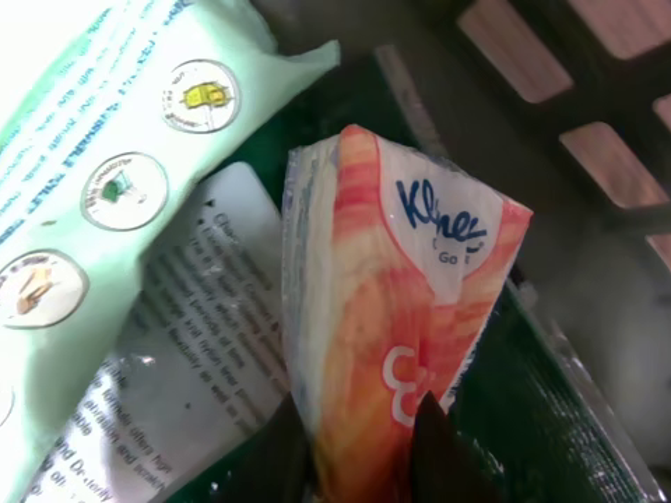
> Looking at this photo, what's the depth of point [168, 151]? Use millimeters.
72 millimeters.
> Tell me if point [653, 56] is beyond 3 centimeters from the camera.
Yes.
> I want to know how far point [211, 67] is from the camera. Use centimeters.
7.5 centimeters.
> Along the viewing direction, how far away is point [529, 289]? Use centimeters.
11.7 centimeters.
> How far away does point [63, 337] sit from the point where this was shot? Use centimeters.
6.9 centimeters.
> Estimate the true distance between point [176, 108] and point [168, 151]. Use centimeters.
0.7 centimeters.
